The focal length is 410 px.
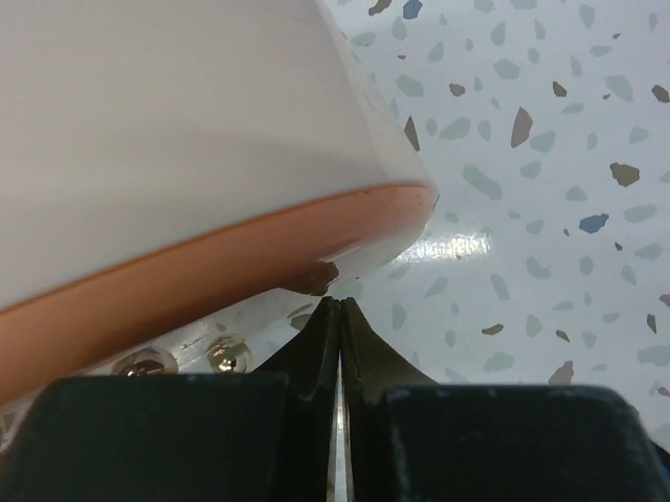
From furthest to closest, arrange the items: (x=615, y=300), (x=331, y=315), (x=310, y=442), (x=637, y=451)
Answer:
(x=615, y=300), (x=331, y=315), (x=310, y=442), (x=637, y=451)

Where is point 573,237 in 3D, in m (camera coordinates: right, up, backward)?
(0.152, 0.013, -0.271)

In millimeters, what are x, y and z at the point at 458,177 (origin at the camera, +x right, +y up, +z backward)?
(77, 54, -277)

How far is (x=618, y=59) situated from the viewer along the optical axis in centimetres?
27.3

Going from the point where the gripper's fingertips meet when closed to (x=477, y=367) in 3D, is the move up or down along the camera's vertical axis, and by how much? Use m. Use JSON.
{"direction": "down", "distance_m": 0.055}

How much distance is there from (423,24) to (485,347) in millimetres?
224

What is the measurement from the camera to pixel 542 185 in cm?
27.3

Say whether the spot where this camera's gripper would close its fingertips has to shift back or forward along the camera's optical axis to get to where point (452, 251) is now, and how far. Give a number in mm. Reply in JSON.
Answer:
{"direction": "forward", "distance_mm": 126}

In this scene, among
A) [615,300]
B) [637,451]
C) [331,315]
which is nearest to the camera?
[637,451]

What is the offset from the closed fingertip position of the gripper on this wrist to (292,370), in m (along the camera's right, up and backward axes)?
(-0.009, -0.005, 0.067)

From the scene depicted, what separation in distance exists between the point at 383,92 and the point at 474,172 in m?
0.083

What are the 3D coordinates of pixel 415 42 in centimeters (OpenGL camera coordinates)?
(4.9, 14.9, -28.2)

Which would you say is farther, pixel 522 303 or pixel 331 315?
pixel 522 303

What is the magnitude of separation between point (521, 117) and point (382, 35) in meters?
0.111

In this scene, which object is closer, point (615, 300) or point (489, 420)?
point (489, 420)

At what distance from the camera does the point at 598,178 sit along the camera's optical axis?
10.67 inches

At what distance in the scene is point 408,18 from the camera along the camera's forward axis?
28.3 cm

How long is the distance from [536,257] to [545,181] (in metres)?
0.052

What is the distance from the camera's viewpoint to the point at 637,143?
270 millimetres

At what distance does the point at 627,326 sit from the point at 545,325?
0.172 ft

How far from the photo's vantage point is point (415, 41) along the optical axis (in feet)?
0.926

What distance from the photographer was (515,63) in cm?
27.7

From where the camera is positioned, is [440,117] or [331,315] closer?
[331,315]

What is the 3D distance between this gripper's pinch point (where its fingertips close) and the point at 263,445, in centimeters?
11.8

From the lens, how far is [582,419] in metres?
0.031

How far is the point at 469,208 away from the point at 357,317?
18.1 cm

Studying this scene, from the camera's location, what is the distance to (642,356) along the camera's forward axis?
26.5 centimetres
